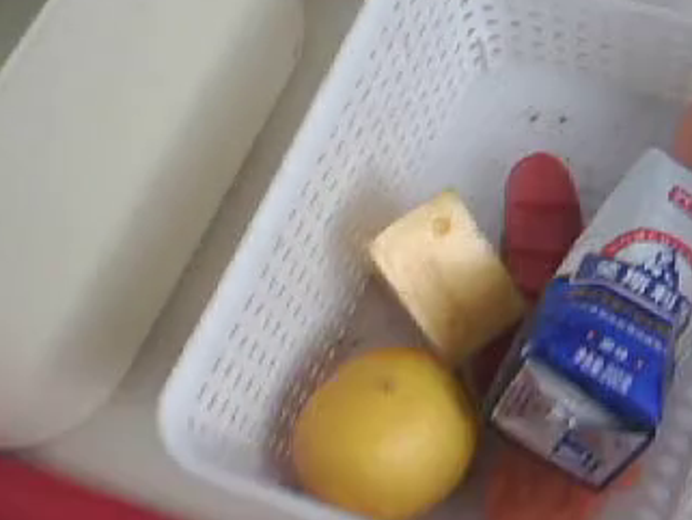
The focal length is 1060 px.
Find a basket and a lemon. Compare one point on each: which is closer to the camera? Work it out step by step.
Basket: pixel (537, 20), depth ≈ 38.3 cm
Lemon: pixel (384, 436), depth ≈ 30.6 cm
Comparison: 30.6 < 38.3
Closer to the camera: lemon
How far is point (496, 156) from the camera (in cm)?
39.2
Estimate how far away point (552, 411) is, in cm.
29.2
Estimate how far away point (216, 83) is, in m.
0.352
